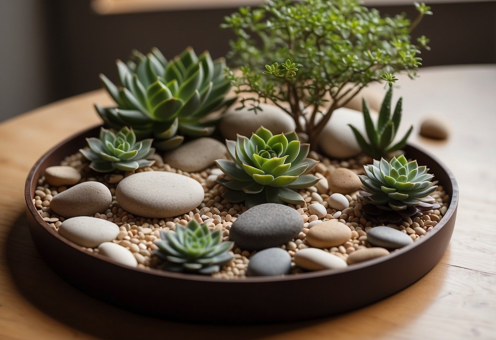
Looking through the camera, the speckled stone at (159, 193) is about 71.8 cm away.
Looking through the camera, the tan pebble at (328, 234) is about 66.9 cm away.
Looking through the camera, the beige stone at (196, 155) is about 81.4 cm away.
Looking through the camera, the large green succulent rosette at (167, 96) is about 78.7 cm away.
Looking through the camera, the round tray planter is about 59.4 cm away.
